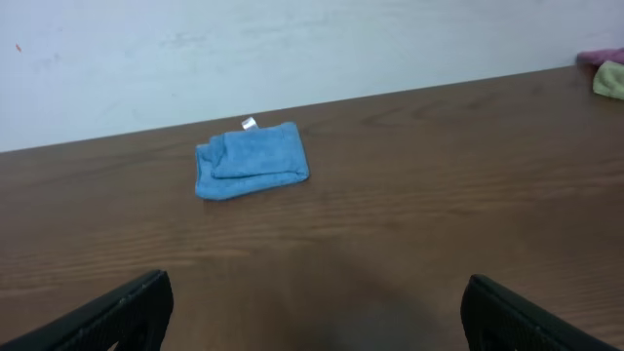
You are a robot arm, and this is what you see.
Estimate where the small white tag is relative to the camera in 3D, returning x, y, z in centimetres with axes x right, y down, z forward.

(-11.1, -8.7, 52.8)

